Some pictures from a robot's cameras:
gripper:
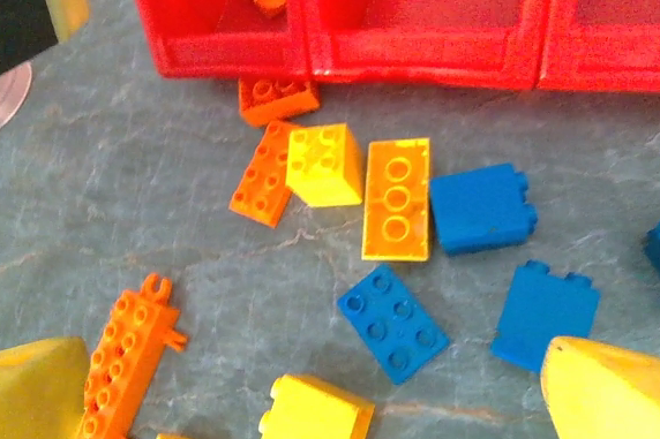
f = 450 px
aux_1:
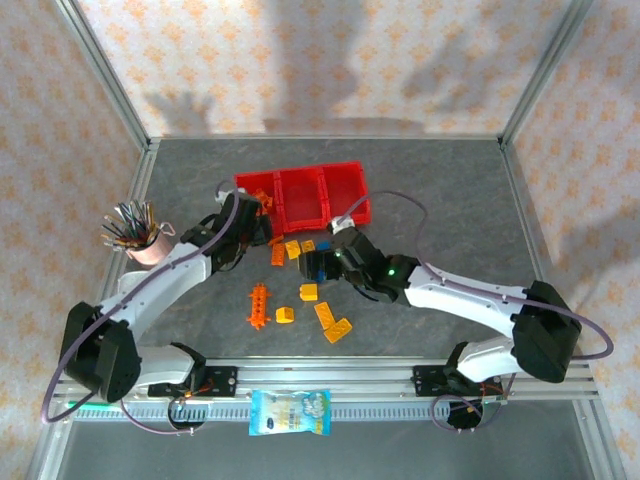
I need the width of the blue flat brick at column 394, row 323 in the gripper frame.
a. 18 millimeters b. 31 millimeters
b
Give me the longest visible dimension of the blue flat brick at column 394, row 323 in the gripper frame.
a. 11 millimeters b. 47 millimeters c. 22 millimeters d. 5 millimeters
b
